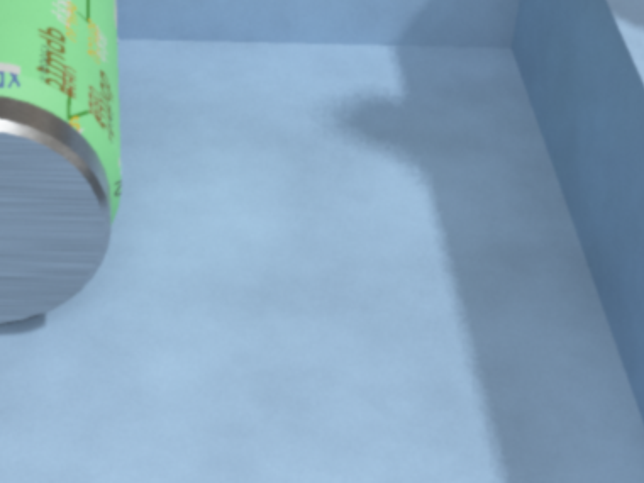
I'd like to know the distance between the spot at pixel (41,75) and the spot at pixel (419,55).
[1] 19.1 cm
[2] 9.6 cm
1
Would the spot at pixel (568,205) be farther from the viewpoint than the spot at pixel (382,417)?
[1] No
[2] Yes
2
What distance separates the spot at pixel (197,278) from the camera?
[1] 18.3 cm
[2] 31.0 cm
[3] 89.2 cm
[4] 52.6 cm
4
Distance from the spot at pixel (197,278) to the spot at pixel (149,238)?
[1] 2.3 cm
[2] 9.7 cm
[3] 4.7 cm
1
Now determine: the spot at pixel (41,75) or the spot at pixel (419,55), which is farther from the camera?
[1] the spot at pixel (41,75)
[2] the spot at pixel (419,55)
2
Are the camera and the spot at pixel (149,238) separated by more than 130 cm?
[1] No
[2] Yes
1
